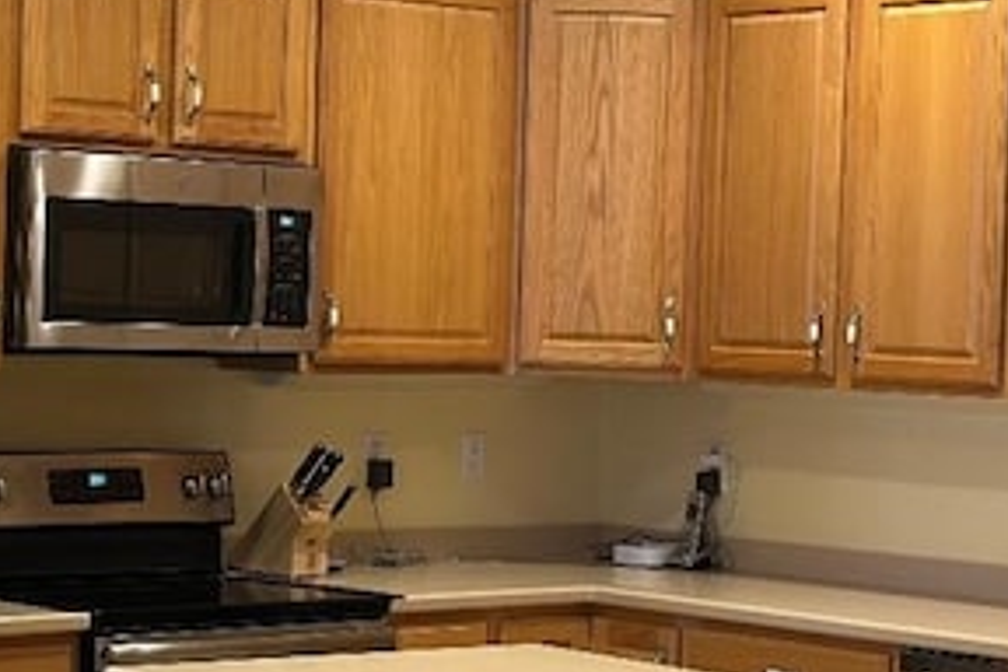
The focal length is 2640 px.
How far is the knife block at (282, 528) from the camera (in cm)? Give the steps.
Edge pixels: (232, 548), (330, 547)
Physical size ≈ 21.6 cm
Size in pixels = sqrt((330 - 232)^2 + (548 - 547)^2) = 98 px
Distance from the camera = focal length * physical size / size in pixels = 2640 * 21.6 / 98 = 581.9 cm
